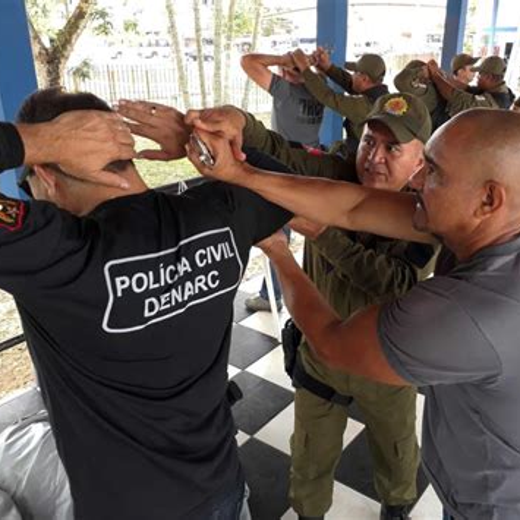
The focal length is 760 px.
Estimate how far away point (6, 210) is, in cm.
132.3
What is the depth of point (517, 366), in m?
1.515
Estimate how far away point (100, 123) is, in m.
1.448
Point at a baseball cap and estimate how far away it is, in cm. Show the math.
Position in the image: (402, 116)
Edge pixels: (375, 104), (431, 131)
Apparent size = sqrt((431 - 375)^2 + (131 - 104)^2) = 62 px
True size ≈ 17.7 cm
Distance = focal length * true size / apparent size = 760 * 17.7 / 62 = 217.0 cm
